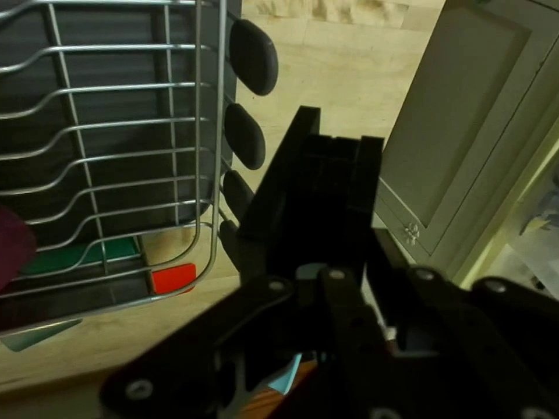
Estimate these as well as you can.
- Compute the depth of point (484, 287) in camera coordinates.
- The distance between the lens and point (484, 287) is 12.0 cm.
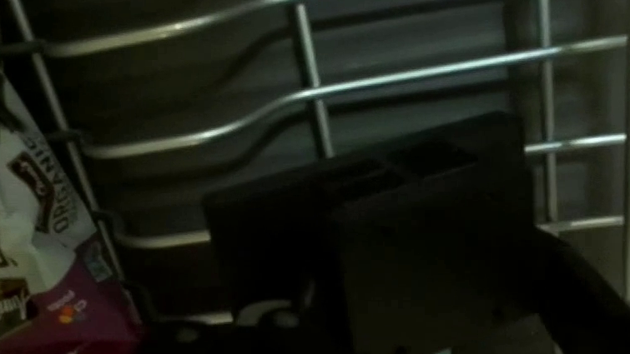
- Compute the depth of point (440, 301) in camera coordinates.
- The distance between the lens and point (440, 301) is 15.5 cm.
